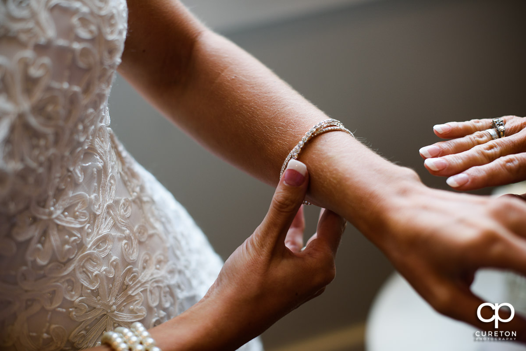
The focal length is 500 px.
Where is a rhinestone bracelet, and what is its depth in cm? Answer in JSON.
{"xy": [308, 136], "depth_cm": 33.4}
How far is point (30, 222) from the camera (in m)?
0.283
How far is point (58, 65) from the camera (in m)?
0.270
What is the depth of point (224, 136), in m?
0.381
